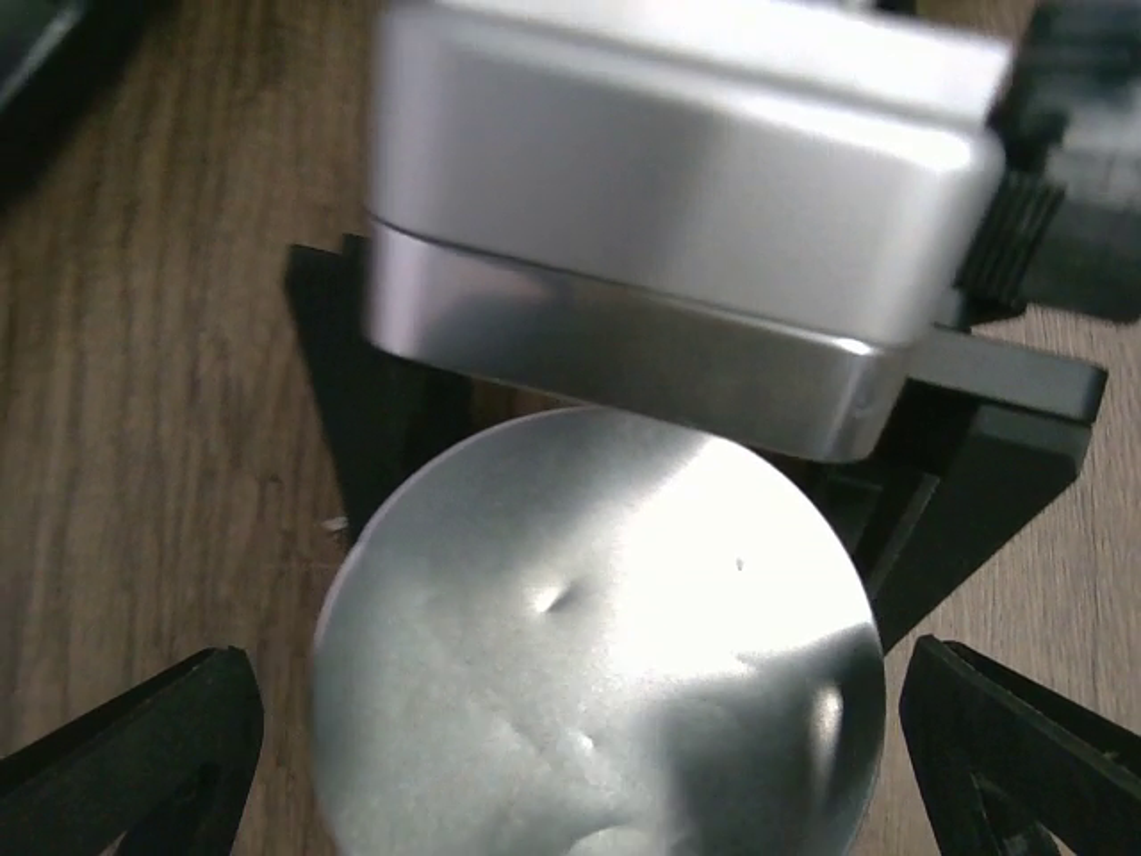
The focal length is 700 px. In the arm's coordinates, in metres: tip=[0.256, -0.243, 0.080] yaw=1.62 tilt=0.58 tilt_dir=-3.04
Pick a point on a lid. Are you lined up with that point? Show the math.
Lid: at (598, 651)
Where the gripper would land: (582, 688)
Error right in the picture ≈ 0.002 m
Error up in the picture ≈ 0.005 m
Picture right, in the arm's axes = (cos(yaw), sin(yaw)) = (cos(1.62), sin(1.62)) = (-0.049, 0.999)
Picture up, in the arm's axes = (-sin(yaw), cos(yaw)) = (-0.999, -0.049)
Move = error right · picture right + error up · picture up = 0.002 · (-0.049, 0.999) + 0.005 · (-0.999, -0.049) = (-0.005, 0.002) m
Goal = tip + move = (0.256, -0.243) + (-0.005, 0.002) = (0.251, -0.241) m
Length of the move = √((-0.005)² + 0.002²) = 0.005 m
Lined up (within 0.02 m)? 0.005 < 0.02, so yes
